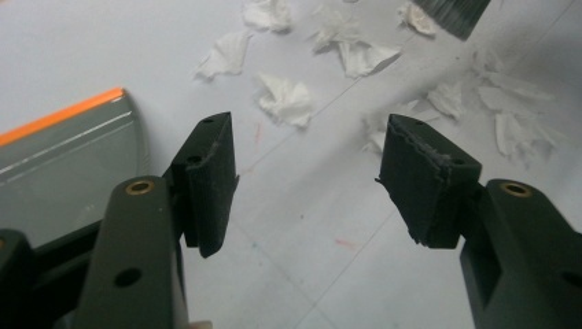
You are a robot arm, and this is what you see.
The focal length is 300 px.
From where the picture was taken, point (423, 273) is about 184 mm away.
In camera coordinates, point (390, 19) has a depth of 303 mm.
From the lens, point (328, 74) is about 262 mm away.
Taking point (549, 265) as the reference, point (408, 189) is farther away by 44 mm.
From where the picture was taken, point (223, 135) is about 96 mm away.
The estimated depth of point (258, 310) from the camera is 169 mm.
